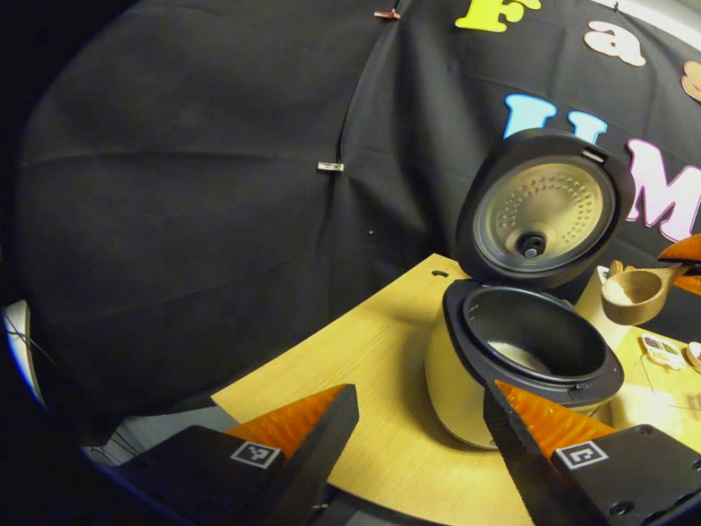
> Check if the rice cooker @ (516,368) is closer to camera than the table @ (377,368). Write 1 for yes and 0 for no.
1
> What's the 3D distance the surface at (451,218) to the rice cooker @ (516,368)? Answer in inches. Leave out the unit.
28.3
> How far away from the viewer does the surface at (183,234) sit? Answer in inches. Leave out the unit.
24.1
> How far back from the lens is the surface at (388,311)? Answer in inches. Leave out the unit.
21.8
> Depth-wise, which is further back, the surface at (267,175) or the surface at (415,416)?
surface at (267,175)
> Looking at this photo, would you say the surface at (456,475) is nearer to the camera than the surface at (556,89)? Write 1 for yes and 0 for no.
1
